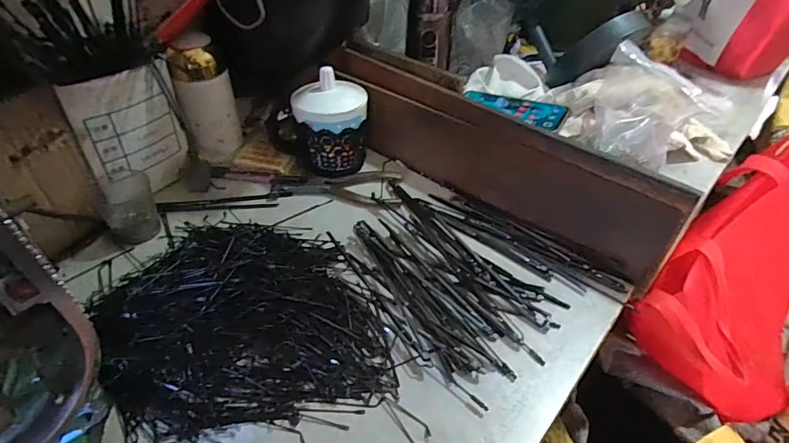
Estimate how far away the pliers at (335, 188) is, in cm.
59.1
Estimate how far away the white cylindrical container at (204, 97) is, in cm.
59.5
